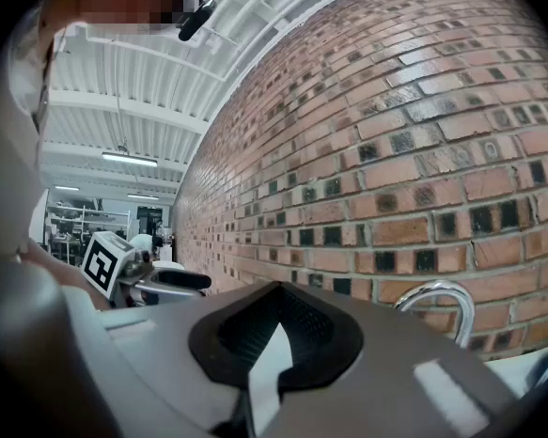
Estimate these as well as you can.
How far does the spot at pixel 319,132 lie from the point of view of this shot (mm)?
368 mm or so.

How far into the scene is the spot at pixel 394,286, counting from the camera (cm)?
Close to 21.6 cm.

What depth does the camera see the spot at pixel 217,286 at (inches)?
35.1 in or so.

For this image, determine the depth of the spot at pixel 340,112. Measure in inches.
It's roughly 12.4 in from the lens.

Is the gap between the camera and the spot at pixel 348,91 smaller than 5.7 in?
no

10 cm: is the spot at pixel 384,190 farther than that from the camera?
yes

